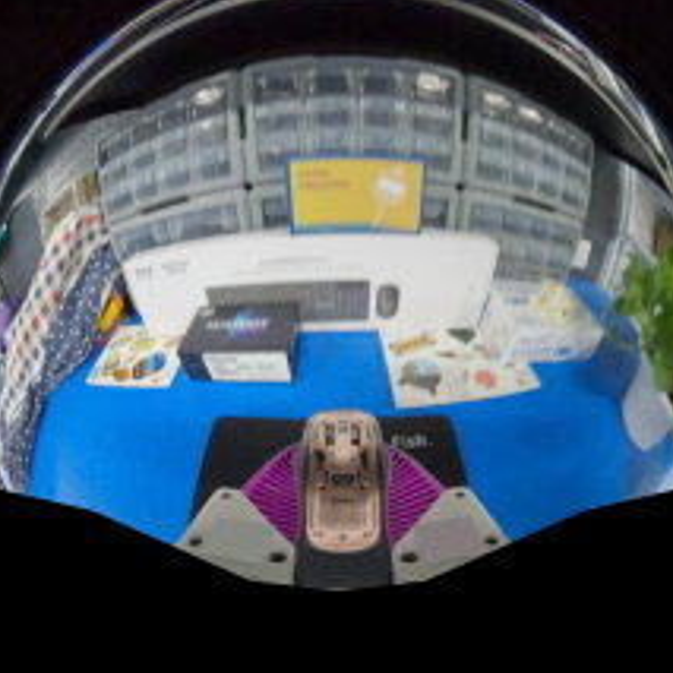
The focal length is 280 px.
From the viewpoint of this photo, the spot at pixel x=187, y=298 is 0.359 m away.
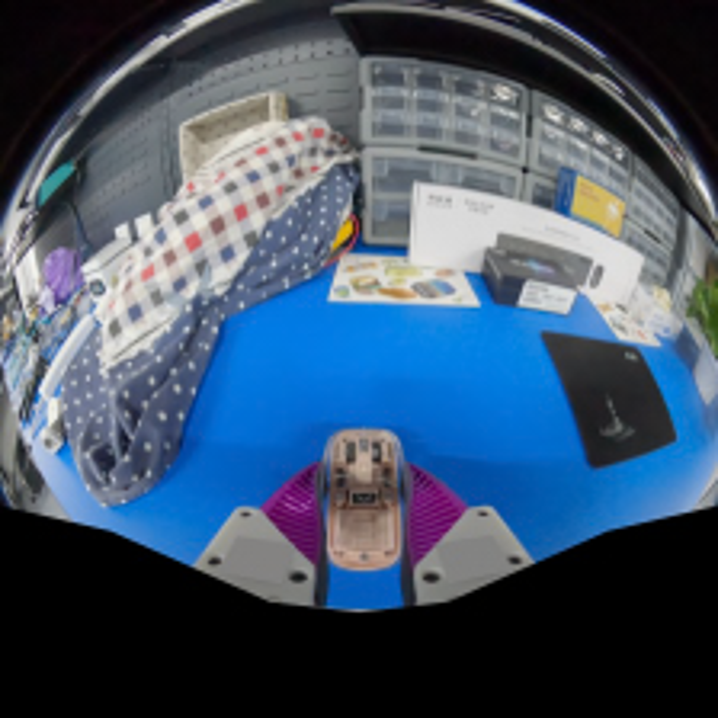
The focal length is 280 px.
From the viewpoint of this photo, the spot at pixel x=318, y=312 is 0.361 m away.
